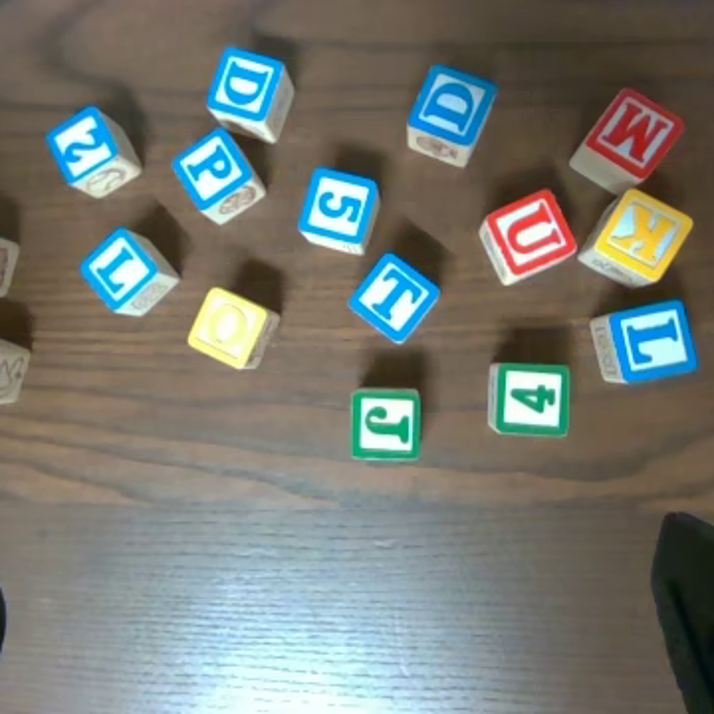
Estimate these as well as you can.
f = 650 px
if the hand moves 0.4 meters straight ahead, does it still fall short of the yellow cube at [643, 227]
No.

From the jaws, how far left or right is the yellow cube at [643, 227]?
0.141 meters right to line up with the yellow cube at [643, 227].

